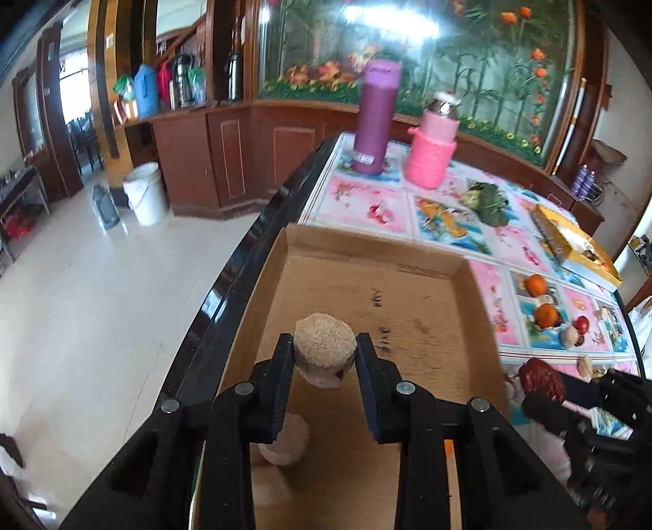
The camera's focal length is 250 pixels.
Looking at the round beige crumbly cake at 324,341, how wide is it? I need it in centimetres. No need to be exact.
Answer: Somewhere near 3 cm.
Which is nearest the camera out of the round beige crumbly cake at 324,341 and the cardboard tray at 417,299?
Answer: The nearer one is the round beige crumbly cake.
